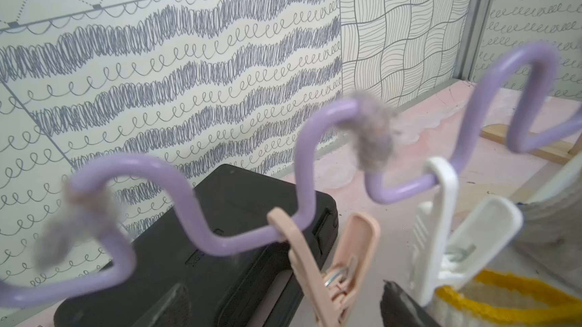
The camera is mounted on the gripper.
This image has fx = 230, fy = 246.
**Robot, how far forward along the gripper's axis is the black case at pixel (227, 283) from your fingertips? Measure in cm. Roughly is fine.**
7 cm

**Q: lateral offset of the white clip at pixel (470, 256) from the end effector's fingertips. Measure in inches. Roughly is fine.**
right by 3 in

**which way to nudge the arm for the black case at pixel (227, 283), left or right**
left

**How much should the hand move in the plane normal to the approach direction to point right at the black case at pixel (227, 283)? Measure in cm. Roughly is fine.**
left by 5 cm and down by 8 cm

